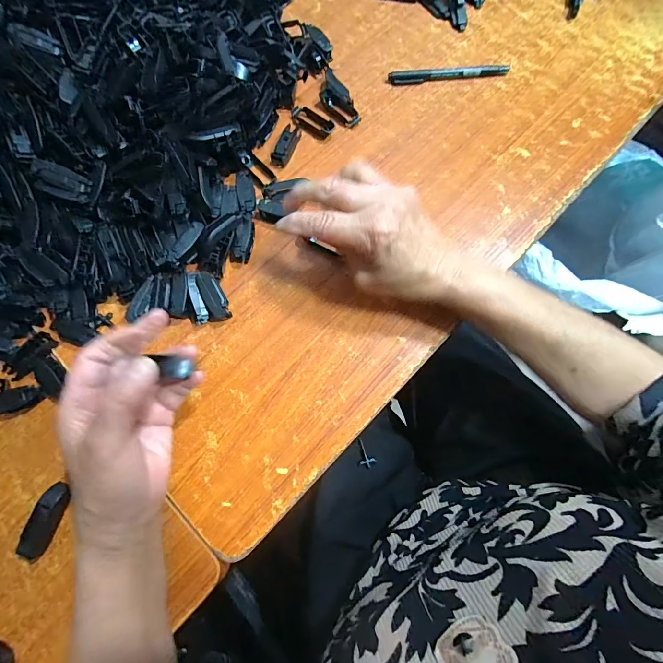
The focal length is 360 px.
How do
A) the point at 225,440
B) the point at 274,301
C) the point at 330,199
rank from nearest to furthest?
the point at 330,199
the point at 225,440
the point at 274,301

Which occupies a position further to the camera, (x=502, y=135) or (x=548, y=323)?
(x=502, y=135)

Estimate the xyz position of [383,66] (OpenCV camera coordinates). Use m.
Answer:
(0.063, -0.319, 0.440)

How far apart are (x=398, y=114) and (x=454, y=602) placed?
0.459m

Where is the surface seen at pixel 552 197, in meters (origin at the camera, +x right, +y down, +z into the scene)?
(0.230, -0.139, 0.380)

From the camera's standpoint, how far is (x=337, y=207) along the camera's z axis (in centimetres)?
27.6

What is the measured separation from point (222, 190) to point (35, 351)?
0.774ft

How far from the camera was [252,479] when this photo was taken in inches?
12.21

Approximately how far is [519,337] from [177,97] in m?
0.376

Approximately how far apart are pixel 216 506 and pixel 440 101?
48.0cm

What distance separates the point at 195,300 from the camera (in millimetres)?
341

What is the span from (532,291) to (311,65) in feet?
1.180

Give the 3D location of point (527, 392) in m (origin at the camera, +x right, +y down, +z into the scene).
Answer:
(0.208, 0.065, 0.387)

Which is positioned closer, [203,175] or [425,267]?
[425,267]

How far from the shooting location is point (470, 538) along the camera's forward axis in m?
0.263

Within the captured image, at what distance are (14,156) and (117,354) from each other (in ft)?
0.753

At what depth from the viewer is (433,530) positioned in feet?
1.041

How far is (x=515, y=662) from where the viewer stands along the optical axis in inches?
7.25

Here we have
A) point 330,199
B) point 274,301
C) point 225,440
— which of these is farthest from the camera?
point 274,301

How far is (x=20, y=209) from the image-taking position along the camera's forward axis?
33.6cm

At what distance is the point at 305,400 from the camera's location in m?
0.328

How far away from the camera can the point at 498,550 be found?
0.237 meters

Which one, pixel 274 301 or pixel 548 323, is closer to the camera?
pixel 548 323
